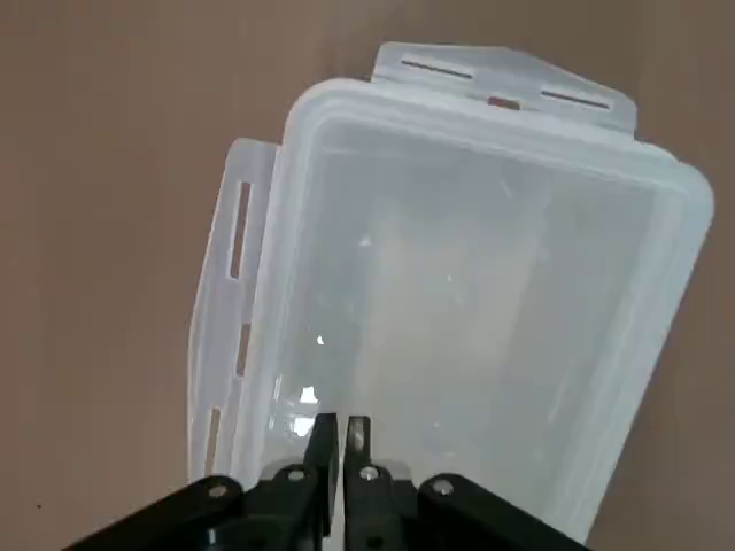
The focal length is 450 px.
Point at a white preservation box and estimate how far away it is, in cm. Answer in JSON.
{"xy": [473, 274], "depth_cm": 27.2}
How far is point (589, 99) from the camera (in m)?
0.24
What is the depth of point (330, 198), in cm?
24.0
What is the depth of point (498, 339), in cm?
27.7
